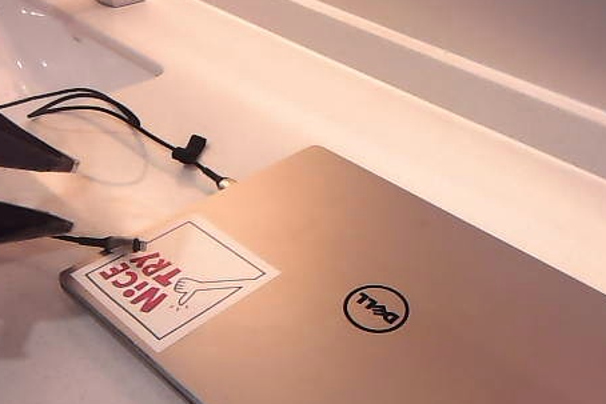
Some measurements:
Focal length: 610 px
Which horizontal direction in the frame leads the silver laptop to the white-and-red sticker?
Left
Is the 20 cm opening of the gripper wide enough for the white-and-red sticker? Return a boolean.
True
